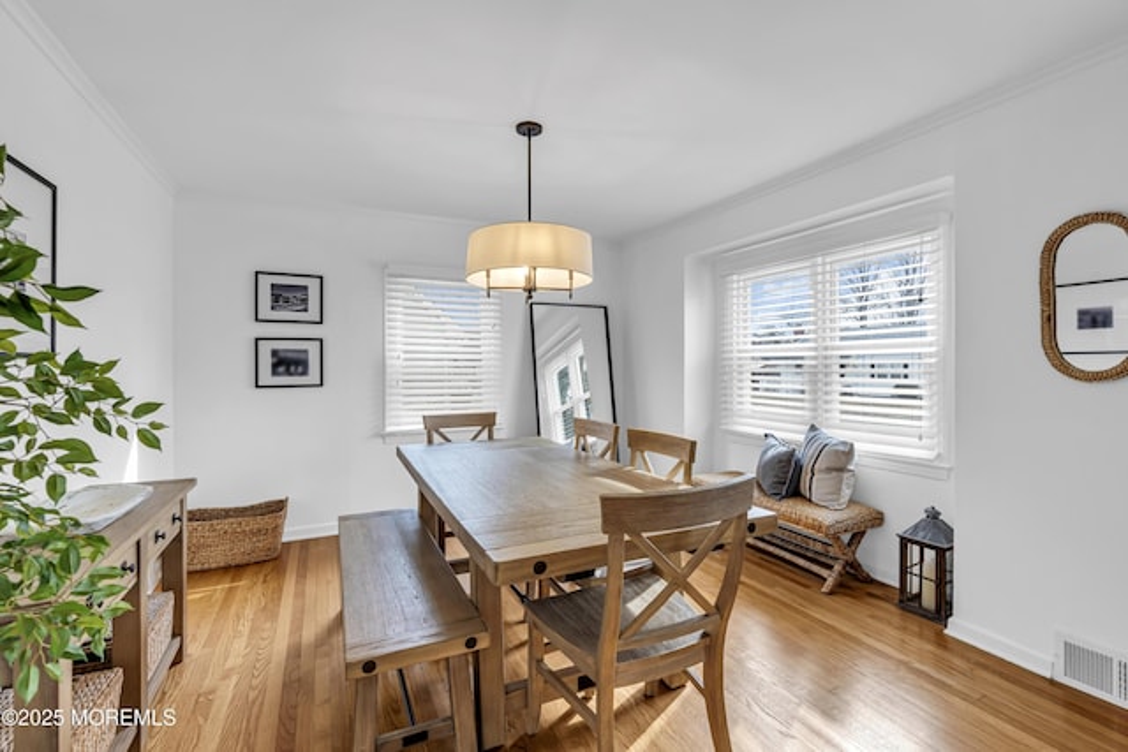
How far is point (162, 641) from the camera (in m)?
2.166
